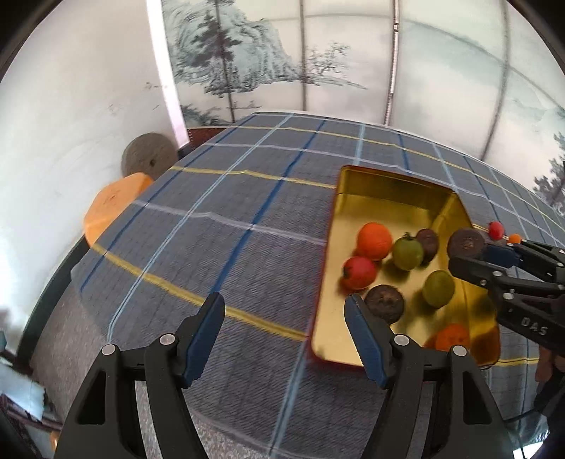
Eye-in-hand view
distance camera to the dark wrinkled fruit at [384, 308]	6.4 inches
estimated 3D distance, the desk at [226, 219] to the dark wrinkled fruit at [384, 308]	8.5 inches
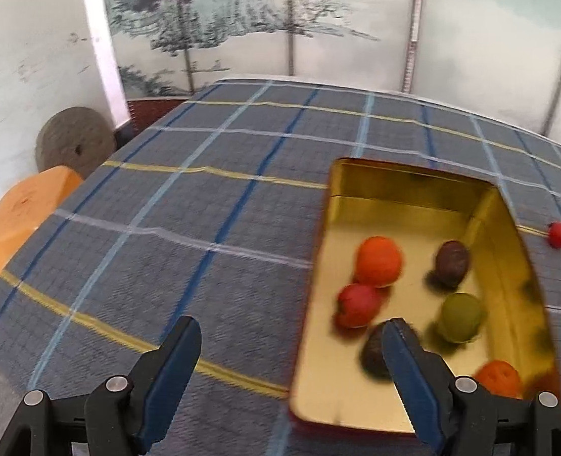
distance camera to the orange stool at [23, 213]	23.4 inches
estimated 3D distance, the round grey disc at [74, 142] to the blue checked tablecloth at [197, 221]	55.1 inches
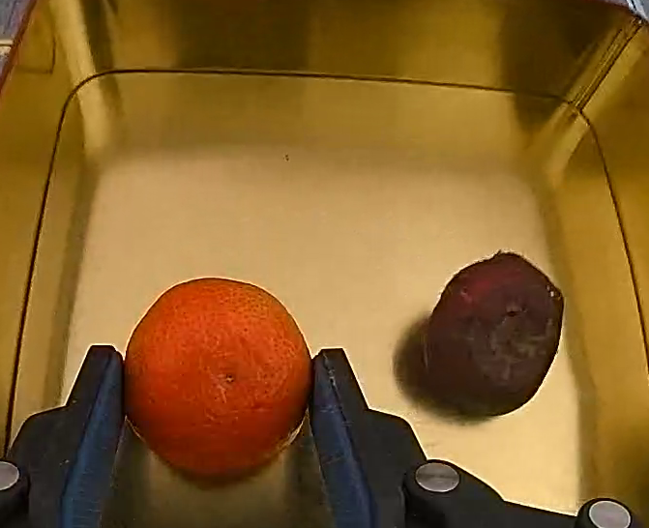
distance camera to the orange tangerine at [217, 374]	4.3 inches
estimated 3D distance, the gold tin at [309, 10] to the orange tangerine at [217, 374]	4.0 inches
